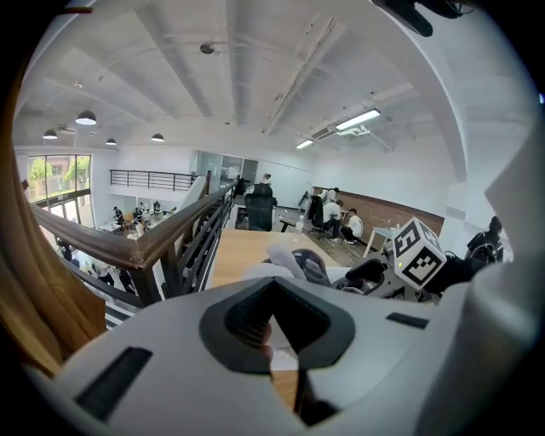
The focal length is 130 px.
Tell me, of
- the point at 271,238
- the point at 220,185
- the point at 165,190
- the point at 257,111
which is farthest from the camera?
the point at 220,185

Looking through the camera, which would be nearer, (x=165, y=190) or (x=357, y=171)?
(x=357, y=171)

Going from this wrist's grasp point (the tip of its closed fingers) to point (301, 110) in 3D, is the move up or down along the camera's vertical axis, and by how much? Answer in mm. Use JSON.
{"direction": "up", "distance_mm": 3129}

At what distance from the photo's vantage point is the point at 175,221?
40.1cm

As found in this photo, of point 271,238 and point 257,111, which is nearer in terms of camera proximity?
point 271,238

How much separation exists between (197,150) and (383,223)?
725.0cm

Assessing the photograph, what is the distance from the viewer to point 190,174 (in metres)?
4.92

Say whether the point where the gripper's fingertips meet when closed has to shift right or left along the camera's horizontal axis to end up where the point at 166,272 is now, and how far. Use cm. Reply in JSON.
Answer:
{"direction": "left", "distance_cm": 38.7}

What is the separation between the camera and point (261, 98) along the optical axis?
282.3cm

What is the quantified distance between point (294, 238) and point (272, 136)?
5.62 metres

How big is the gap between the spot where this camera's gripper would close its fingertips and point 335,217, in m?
3.32

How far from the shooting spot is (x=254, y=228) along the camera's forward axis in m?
1.39

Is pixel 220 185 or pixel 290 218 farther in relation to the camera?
pixel 220 185

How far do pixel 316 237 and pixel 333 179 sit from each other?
2.73 meters

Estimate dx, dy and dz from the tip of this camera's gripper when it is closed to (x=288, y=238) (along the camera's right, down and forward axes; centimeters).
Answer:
(12.4, 14.4, 100.7)

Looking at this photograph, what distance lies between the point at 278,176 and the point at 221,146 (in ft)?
9.58

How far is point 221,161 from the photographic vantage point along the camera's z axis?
5.77 metres

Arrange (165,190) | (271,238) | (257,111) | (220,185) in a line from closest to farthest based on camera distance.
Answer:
(271,238), (257,111), (165,190), (220,185)

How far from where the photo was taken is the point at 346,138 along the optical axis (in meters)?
3.63

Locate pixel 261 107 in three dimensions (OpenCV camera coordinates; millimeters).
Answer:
(-389, -3440, 3318)

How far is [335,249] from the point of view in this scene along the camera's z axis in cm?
271.1

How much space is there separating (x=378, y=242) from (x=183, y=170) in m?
7.47

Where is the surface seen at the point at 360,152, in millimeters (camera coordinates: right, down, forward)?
(2874, -2135, 3488)

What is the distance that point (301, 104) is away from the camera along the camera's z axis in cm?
274.6

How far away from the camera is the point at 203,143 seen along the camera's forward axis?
472.6cm

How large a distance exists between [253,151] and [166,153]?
381.6cm

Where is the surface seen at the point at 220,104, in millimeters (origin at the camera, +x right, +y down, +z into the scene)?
(-1718, -3696, 3236)
